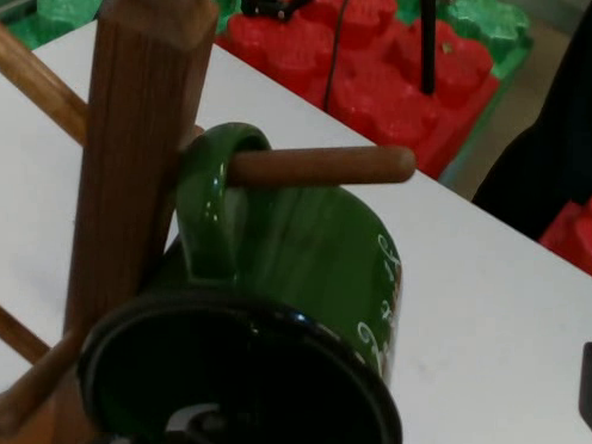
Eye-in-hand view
distance camera the upright post near [131, 158]
[inches]
around 7.1 inches
Estimate the distance between the camera and pixel [374, 359]. [inches]
around 6.9 inches
distance camera pixel [285, 240]
[inches]
around 7.3 inches
